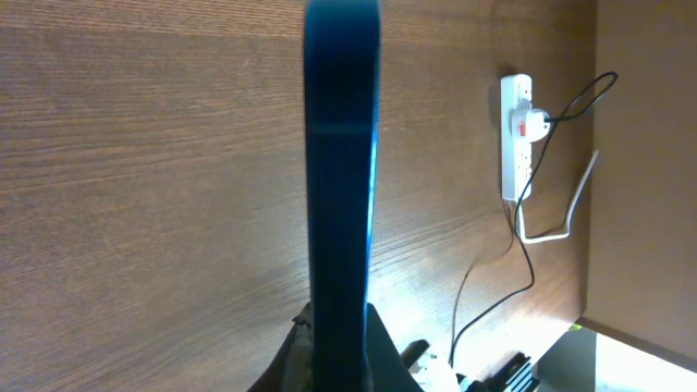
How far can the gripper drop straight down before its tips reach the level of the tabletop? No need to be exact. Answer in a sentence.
The tool tip's height over the tabletop is 25 cm.
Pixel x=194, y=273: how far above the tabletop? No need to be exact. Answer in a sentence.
Relative to the tabletop, the height of pixel x=194, y=273 is 0 cm.
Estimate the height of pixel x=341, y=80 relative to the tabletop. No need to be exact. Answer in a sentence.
Pixel x=341, y=80 is 28 cm above the tabletop.
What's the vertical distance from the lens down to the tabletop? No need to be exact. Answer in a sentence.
The lens's height over the tabletop is 32 cm.
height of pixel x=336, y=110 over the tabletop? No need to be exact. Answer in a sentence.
Pixel x=336, y=110 is 28 cm above the tabletop.
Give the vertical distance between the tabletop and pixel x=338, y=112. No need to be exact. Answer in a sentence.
Measured up from the tabletop, pixel x=338, y=112 is at 28 cm.
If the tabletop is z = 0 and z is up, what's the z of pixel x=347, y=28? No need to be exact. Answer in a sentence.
Pixel x=347, y=28 is 28 cm above the tabletop.
